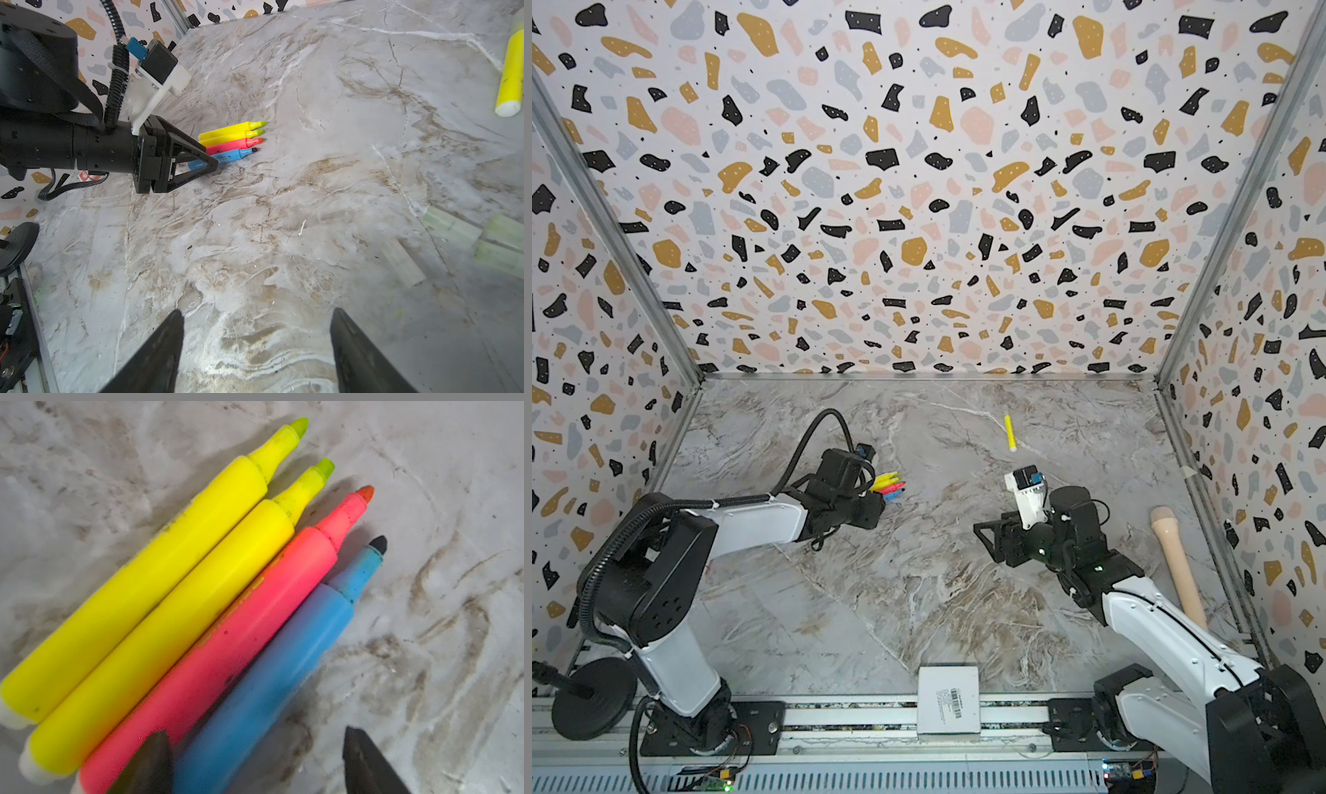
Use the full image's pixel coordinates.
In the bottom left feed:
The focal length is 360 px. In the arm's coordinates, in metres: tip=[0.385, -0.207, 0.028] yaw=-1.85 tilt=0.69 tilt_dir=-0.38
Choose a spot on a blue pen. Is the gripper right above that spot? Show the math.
Blue pen: pixel (286, 652)
Going straight down, the gripper lands at: (256, 750)
Gap right in the picture ≈ 0.009 m
Gap up in the picture ≈ 0.024 m
Picture right, in the arm's axes = (cos(yaw), sin(yaw)) = (cos(-1.85), sin(-1.85)) = (-0.276, -0.961)
Picture up, in the arm's axes = (-sin(yaw), cos(yaw)) = (0.961, -0.276)
Move = gap right * picture right + gap up * picture up = 0.009 * (-0.276, -0.961) + 0.024 * (0.961, -0.276) = (0.021, -0.015) m
Target = tip + move = (0.385, -0.207) + (0.021, -0.015) = (0.406, -0.222) m
Length of the move = sqrt(0.021^2 + (-0.015)^2) = 0.026 m
Lined up (within 0.02 m)? 0.026 >= 0.02, so no
